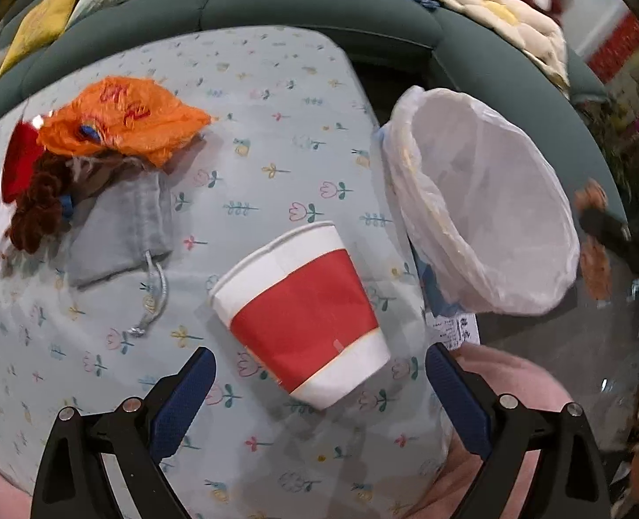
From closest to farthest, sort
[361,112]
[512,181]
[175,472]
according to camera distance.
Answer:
[175,472], [361,112], [512,181]

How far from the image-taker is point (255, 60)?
240 millimetres

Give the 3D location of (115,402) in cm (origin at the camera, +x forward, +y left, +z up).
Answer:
(12.3, 13.8, -9.4)

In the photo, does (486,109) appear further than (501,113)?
No

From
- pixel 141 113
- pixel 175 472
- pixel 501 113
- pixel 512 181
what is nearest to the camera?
pixel 175 472

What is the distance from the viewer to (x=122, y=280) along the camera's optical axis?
15.0 cm

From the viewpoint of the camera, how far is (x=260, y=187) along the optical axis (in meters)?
0.188

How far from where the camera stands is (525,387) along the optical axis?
0.538ft

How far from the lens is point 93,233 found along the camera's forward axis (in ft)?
0.488

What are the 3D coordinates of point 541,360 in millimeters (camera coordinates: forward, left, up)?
(681, -807, -356)

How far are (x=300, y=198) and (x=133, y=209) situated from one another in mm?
120

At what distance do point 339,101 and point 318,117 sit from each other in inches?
1.38

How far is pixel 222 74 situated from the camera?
225 mm

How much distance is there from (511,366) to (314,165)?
27.0 cm

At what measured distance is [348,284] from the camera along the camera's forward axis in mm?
142

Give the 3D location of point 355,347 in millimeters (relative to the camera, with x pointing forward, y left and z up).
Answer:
(131, -18, -45)

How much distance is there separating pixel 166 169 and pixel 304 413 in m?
0.203

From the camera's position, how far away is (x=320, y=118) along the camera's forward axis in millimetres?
218

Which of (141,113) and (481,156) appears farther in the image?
(481,156)

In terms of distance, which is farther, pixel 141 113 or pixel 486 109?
pixel 486 109

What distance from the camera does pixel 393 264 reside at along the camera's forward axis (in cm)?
18.2

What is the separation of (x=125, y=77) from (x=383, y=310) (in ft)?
0.966

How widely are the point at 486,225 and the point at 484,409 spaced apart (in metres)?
0.377
